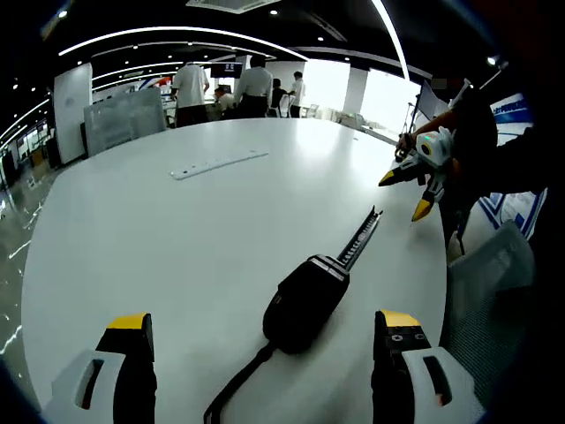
In terms of depth, which comes first from the camera: the case at (305, 299) or the spot at (395, 113)?

the case at (305, 299)

By how much does the camera's distance to the spot at (231, 318) exceed its distance to the spot at (267, 369)? In centimetres, please.

3.9 cm

I'd like to know the distance between the spot at (395, 113) and the case at (305, 299). In centimetres, please.

536.2 cm

Say the depth of the spot at (324, 222). In centimetres, please.

31.4 cm

Does the spot at (195, 324) appear closer to the camera than the spot at (135, 273) in this picture?

yes

Tell me if the spot at (170, 333) is nearer to the camera than 9 cm.

no

